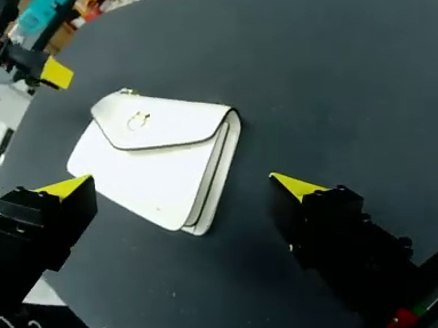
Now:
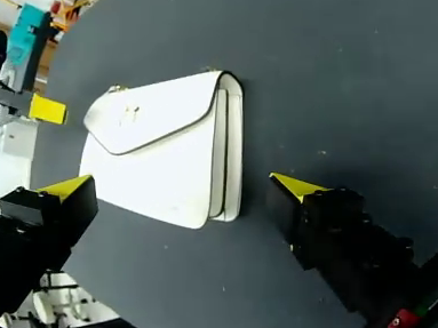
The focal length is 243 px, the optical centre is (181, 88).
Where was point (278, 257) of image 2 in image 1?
[231, 277]
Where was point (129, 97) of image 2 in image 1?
[141, 103]
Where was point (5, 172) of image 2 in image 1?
out of view
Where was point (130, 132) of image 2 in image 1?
[136, 133]
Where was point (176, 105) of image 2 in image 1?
[184, 123]
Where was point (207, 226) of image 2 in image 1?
[175, 235]
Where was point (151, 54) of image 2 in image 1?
[168, 71]
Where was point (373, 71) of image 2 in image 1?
[354, 143]
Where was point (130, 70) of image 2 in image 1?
[145, 79]
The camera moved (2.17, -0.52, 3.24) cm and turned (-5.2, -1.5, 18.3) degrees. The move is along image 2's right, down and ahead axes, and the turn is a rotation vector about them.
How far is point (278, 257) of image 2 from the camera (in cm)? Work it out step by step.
Same point in image 1: (231, 277)
Lens distortion: too large to triangulate
Depth by eye ≈ 15.9 cm
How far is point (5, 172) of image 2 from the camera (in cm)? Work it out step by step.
Same point in image 1: out of view, so can't triangulate
Depth by eye ≈ 227.0 cm
